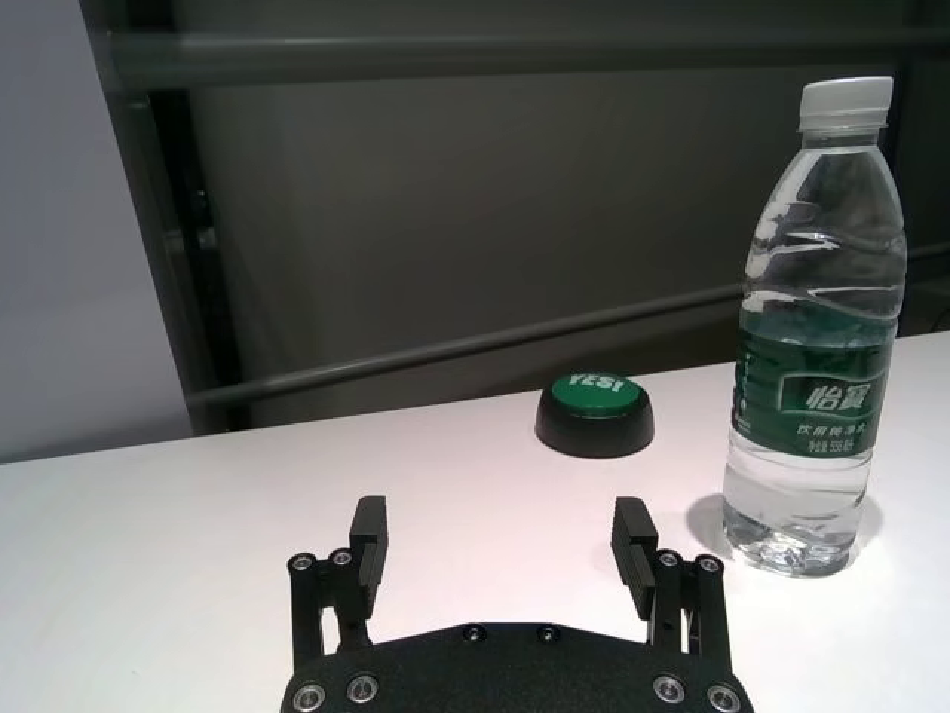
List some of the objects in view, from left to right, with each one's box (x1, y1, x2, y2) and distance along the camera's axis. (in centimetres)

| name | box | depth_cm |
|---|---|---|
| green and black button | [536, 373, 653, 458] | 39.2 |
| clear plastic water bottle | [723, 77, 905, 576] | 23.9 |

